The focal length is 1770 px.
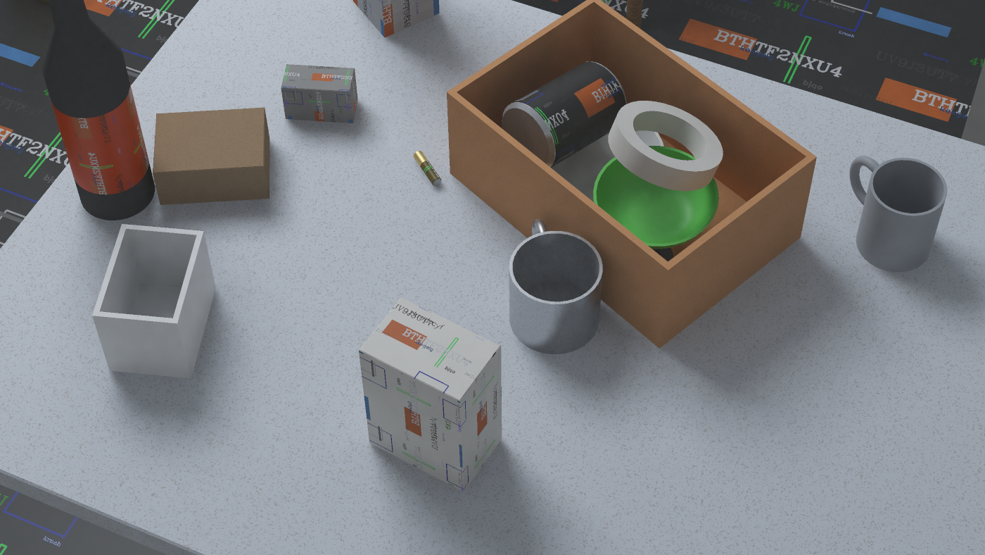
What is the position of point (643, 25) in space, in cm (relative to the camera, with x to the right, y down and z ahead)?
(27.4, -45.7, 321.8)

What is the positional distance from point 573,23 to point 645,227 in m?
0.234

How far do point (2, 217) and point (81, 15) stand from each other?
4.687 feet

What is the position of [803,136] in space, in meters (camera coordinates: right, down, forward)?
(0.324, -0.146, 1.844)

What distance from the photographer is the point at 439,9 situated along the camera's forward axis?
195.7cm

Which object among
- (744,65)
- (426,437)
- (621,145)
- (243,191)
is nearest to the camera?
(426,437)

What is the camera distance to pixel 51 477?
1.597m

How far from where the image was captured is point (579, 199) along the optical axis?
163.8 centimetres

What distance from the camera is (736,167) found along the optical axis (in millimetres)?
1765

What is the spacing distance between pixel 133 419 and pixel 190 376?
6.6 cm

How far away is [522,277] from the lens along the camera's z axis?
1.695 meters

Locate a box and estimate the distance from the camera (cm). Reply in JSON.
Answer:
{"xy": [212, 156], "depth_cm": 176.8}

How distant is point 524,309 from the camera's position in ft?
5.379

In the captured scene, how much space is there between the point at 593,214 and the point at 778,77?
158.6cm

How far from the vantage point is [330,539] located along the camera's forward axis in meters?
1.556

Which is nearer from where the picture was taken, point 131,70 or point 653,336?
point 653,336

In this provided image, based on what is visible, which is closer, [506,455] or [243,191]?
[506,455]

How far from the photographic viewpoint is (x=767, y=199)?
1646mm
